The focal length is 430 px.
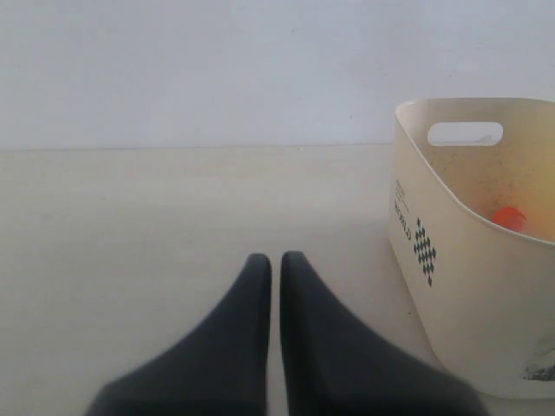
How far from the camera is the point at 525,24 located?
0.613 meters

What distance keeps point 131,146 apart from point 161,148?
0.161 feet

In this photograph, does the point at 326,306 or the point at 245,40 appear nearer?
the point at 326,306

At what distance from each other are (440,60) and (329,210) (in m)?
0.299

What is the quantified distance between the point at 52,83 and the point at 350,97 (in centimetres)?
45.0

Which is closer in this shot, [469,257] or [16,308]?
[469,257]

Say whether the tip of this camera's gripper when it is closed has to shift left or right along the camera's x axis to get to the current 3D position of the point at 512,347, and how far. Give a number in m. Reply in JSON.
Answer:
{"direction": "right", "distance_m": 0.149}

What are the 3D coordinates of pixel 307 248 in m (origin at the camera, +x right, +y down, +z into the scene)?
(0.033, 0.063, 0.453)

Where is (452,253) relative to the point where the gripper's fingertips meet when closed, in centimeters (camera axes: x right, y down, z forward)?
(11.7, 1.2, 17.0)

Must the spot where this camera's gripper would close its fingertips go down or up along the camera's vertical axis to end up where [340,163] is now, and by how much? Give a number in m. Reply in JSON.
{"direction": "up", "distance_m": 0.071}

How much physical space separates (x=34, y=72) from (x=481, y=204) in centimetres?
62.9

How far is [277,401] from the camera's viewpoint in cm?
30.7

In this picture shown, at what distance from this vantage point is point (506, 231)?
0.236 metres

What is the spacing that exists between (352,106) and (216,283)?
38.4 centimetres

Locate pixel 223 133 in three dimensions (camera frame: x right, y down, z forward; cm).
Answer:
(-8.5, -8.9, 69.1)

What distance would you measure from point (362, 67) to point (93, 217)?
1.411 ft

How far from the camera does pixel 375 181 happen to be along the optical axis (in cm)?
60.0

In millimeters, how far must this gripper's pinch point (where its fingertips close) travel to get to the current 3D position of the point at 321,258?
331

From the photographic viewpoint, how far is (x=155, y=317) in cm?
38.1

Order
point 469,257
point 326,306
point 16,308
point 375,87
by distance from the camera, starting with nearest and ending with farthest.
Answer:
point 326,306
point 469,257
point 16,308
point 375,87

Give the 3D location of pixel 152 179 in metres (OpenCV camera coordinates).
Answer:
(-0.176, -0.013, 0.609)

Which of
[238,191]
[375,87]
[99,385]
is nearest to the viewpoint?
[99,385]

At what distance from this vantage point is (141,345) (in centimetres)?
35.5

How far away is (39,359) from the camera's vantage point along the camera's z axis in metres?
0.345

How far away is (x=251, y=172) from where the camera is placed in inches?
24.55

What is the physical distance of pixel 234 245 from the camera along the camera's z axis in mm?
469
